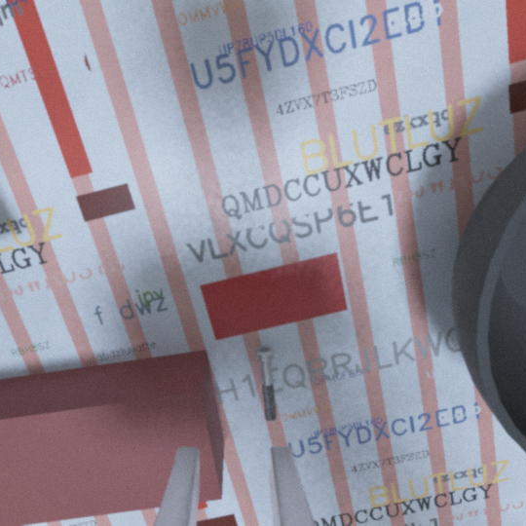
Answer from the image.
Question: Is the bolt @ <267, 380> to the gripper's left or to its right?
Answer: right

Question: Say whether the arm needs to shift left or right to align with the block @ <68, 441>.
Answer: left

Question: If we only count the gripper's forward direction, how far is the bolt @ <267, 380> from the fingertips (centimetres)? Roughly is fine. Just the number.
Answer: 5

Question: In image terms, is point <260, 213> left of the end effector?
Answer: No

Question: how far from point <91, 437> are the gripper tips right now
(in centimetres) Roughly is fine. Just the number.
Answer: 6

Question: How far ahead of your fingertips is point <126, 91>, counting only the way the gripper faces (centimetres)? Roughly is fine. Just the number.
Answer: 6

